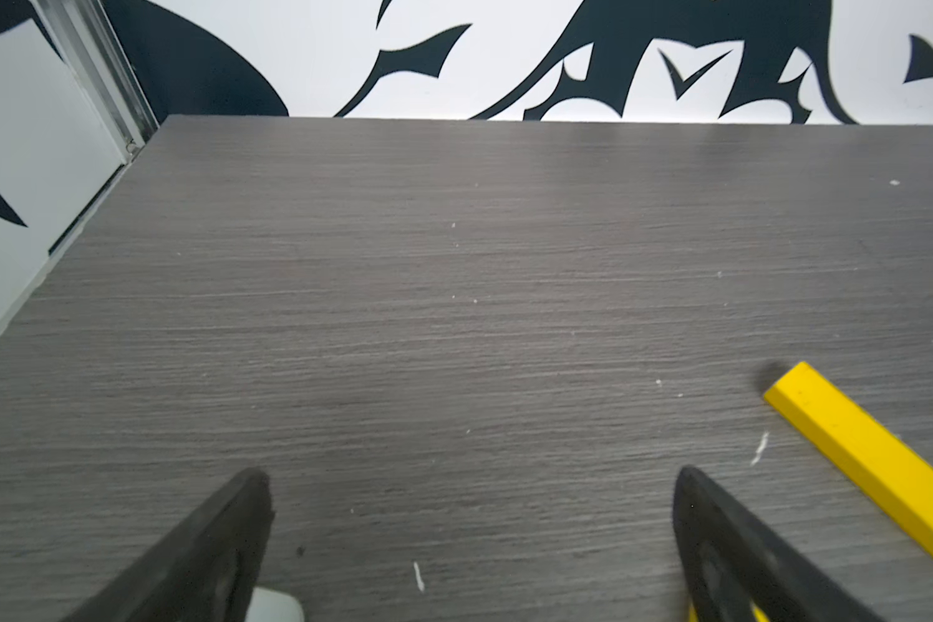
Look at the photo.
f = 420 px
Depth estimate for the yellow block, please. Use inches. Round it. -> 8 inches
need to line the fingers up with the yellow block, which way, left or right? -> right
